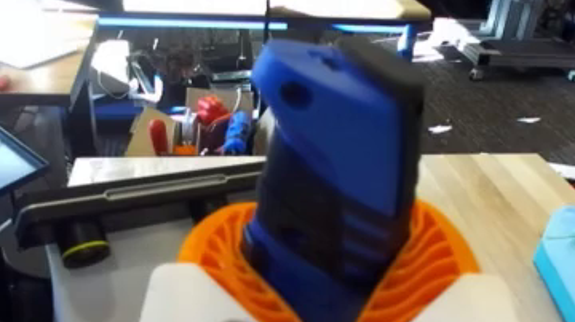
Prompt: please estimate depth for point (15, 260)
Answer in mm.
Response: ~280 millimeters

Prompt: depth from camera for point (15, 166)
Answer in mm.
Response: ~851 millimeters

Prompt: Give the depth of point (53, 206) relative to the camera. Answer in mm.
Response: ~225 millimeters

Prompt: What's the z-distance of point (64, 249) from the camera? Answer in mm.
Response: ~226 millimeters

